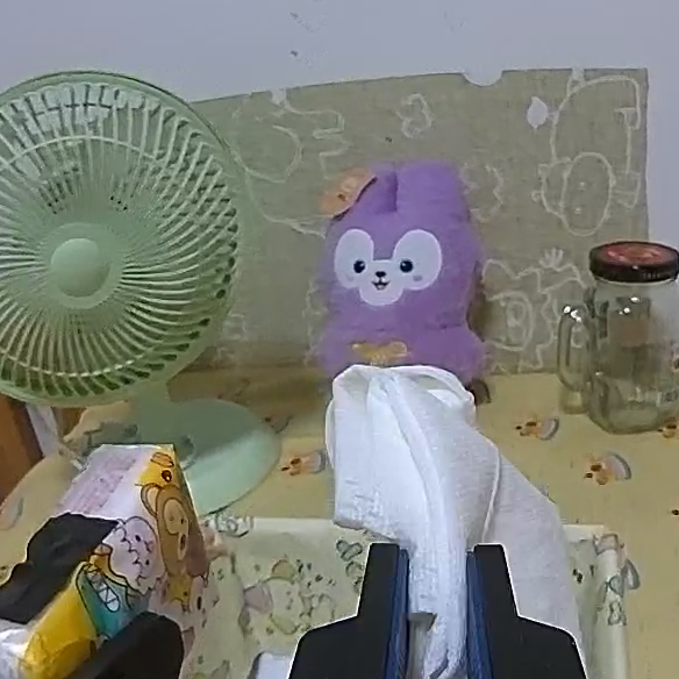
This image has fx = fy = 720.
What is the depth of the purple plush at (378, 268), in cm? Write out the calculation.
Physical span ≈ 13.0 cm
Edge pixels: (321, 266), (478, 273)
Span in pixels = √((478 - 321)² + (273 - 266)²) = 157 px
Depth = focal length × physical span / span in pixels = 720 × 13.0 / 157 = 59.6 cm
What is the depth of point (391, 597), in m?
0.103
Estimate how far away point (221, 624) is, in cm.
32.7
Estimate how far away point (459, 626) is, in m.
0.112
